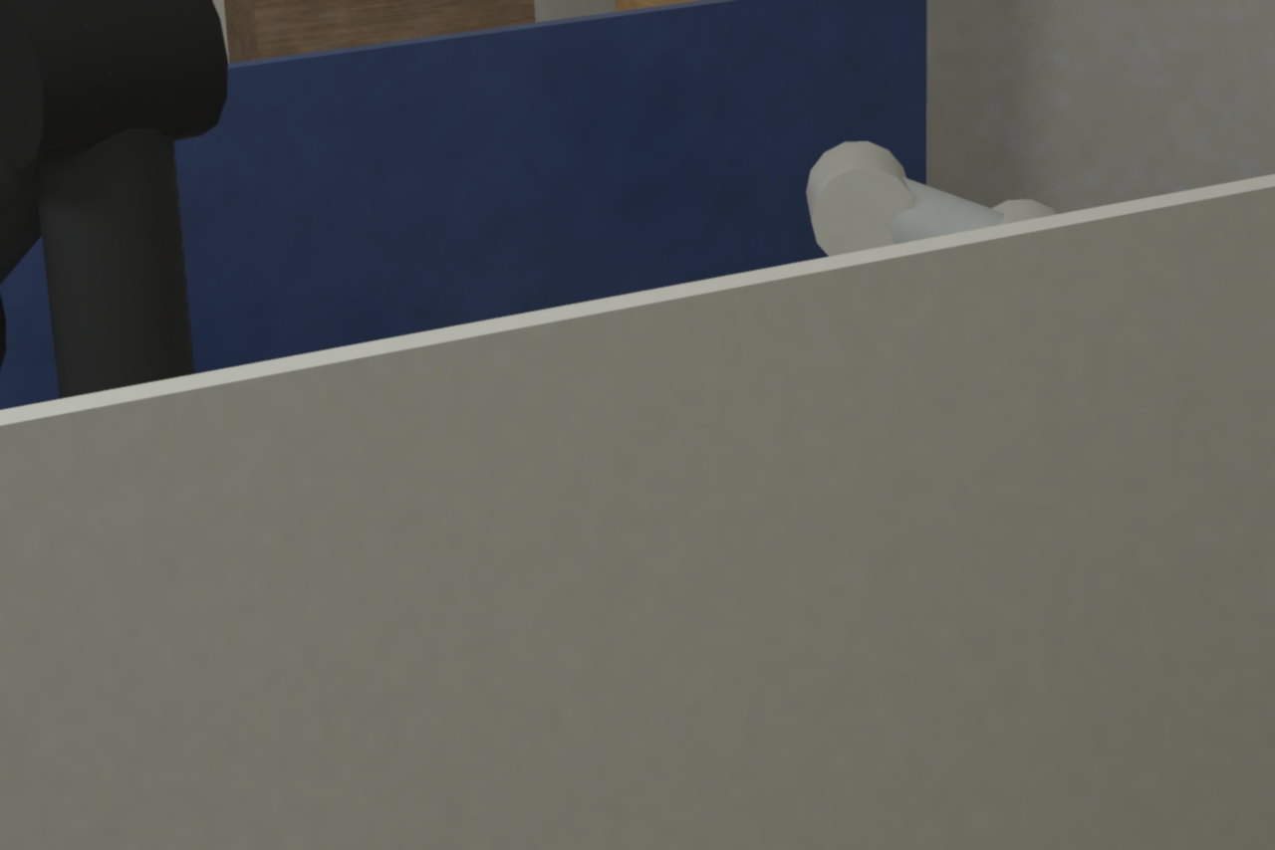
Tell me how far into the scene the spot at (1233, 165) sits, measured from the camera. Use a full sentence.
Answer:
Seen from the camera, the spot at (1233, 165) lies at a depth of 17.9 feet.
I need to know which of the spot at (226, 1) and the spot at (1244, 674) is farther from the camera. Use a full sentence.
Answer:
Of the pair the spot at (226, 1) and the spot at (1244, 674), the one farther out is the spot at (226, 1).
How far do you reckon the spot at (137, 86) is from the spot at (226, 1)? Use a full sentence.
Answer:
The straight-line distance between the spot at (137, 86) and the spot at (226, 1) is 10.3 feet.
Roughly how far is the spot at (958, 255) from the spot at (135, 246) in the actual scene? Use a full sentence.
Answer:
The actual distance between the spot at (958, 255) and the spot at (135, 246) is close to 1.5 feet.
Between the spot at (60, 258) and the spot at (1233, 165), how far is it? Use a full sentence.
Answer:
The spot at (1233, 165) and the spot at (60, 258) are 14.1 feet apart.
The spot at (135, 246) is how far from the camera? Tell me briefly.
Answer:
The camera depth at the spot at (135, 246) is 4.9 feet.
depth from camera for the spot at (958, 255)
Use a full sentence.
Answer:
The range from the camera to the spot at (958, 255) is 4.4 feet.
